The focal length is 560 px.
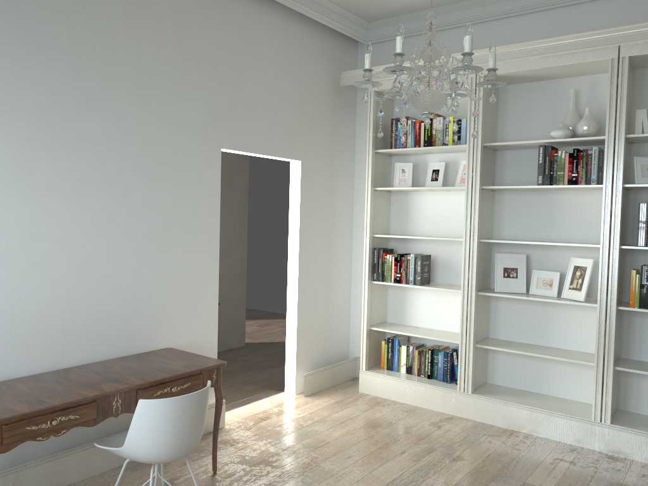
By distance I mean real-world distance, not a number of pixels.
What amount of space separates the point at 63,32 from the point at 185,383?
2032 mm

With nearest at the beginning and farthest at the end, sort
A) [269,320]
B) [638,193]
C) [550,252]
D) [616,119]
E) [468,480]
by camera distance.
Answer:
[468,480] < [616,119] < [638,193] < [550,252] < [269,320]

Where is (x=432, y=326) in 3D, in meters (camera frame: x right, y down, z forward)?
(0.95, 0.73, 4.94)

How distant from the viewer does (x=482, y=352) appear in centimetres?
455

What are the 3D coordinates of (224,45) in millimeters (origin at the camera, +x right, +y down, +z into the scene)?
(-706, -1410, 4001)

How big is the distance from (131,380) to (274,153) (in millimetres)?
2215

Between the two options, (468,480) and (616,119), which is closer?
(468,480)

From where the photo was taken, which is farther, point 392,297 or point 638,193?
point 392,297

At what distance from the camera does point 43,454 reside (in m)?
3.09

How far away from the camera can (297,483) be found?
3208mm

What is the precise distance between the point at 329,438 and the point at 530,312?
1860mm

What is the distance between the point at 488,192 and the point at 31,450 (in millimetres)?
3587

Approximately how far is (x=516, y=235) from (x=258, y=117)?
2.24m

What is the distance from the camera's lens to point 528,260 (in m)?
4.43

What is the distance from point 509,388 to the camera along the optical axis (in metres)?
4.49

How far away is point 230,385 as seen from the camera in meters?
5.05

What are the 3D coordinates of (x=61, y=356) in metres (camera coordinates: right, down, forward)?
(-1.47, 0.64, 3.14)

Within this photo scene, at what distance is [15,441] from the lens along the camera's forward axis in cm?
235

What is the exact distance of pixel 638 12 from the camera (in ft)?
12.9

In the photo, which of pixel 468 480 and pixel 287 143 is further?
pixel 287 143

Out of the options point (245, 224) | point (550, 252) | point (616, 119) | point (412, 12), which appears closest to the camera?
point (616, 119)

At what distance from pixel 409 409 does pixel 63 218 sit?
2958 mm

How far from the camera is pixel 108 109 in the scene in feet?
10.8
